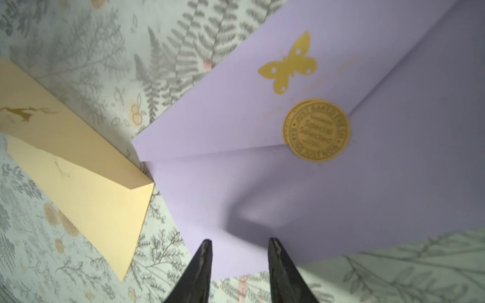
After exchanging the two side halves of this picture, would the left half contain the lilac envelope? yes
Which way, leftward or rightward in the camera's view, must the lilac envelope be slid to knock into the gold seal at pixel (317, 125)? leftward
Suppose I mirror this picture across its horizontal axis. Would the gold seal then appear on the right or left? right
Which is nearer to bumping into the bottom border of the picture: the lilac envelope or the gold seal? the lilac envelope
